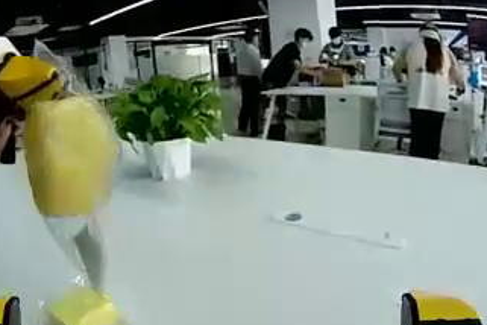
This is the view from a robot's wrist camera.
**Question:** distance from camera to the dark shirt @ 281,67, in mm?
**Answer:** 3946 millimetres

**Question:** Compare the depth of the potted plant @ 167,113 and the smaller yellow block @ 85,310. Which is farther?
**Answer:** the potted plant

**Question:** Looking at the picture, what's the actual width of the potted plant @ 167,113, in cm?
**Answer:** 27.5 centimetres

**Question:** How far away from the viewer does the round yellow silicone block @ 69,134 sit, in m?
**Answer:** 0.164 metres

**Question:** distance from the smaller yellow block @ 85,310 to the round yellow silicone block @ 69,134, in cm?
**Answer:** 32.2 centimetres

